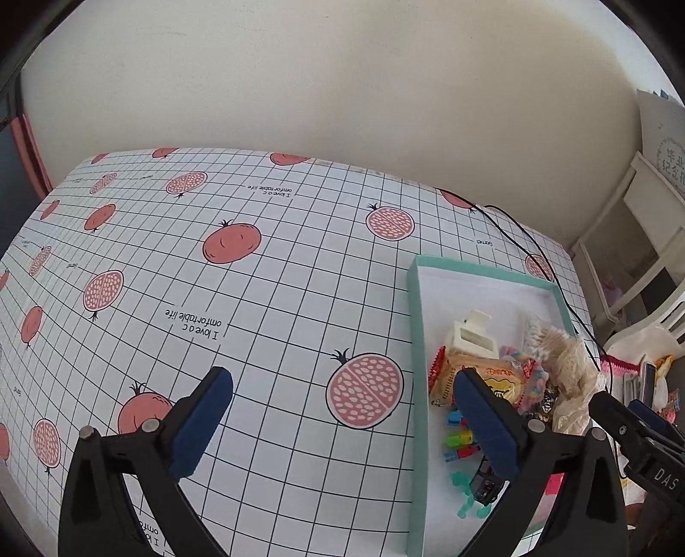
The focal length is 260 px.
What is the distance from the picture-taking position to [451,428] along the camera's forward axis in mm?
195

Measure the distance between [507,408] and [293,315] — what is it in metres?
0.200

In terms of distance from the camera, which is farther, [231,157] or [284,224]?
[231,157]

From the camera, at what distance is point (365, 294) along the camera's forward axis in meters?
0.264

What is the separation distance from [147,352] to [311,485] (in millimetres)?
191

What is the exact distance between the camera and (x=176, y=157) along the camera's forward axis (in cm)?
38.5

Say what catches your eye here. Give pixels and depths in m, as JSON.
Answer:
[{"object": "plain cream wall", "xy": [342, 86], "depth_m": 0.346}, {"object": "grid-patterned cloth", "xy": [266, 266], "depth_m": 0.269}]

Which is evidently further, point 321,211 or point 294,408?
point 321,211

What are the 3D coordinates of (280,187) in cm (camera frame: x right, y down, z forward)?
(-8.7, -15.2, 34.7)

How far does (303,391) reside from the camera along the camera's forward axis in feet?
0.671

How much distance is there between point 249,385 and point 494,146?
1.699ft

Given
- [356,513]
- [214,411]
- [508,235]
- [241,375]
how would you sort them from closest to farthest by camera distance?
1. [214,411]
2. [356,513]
3. [241,375]
4. [508,235]

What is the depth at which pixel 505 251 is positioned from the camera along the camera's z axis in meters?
0.337

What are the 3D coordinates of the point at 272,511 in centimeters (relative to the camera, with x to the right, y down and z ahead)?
(-5.3, 16.6, 14.5)

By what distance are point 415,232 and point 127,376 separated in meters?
0.370

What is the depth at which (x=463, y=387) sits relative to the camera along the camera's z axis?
0.318 ft

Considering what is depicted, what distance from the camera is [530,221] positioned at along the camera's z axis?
44.6cm

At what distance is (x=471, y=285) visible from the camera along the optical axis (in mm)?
282
